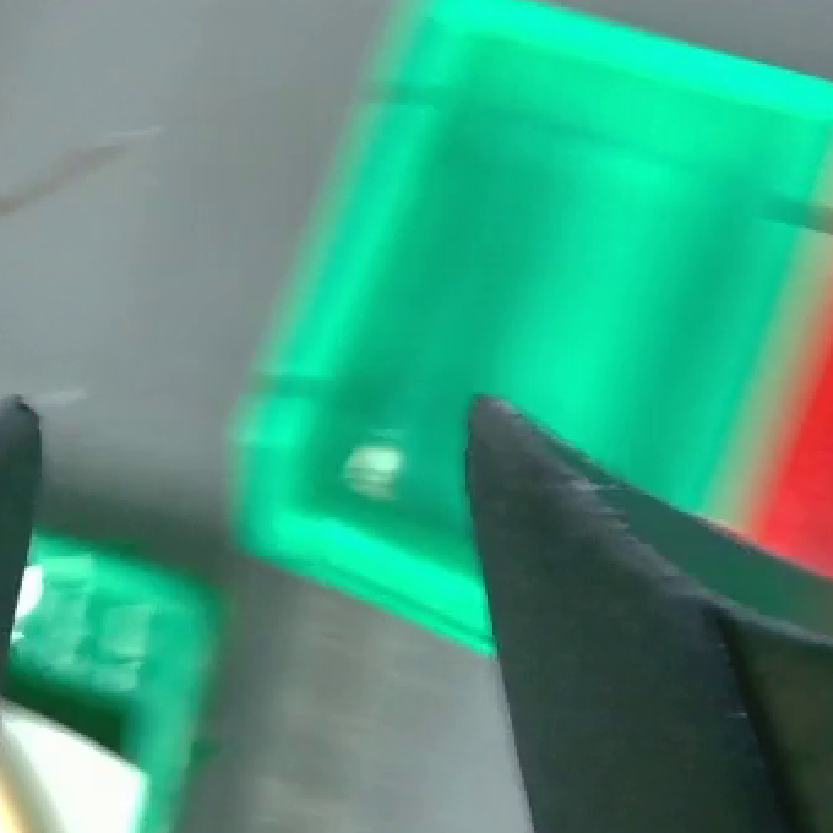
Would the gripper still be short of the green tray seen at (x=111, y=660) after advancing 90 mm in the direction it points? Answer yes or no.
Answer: No
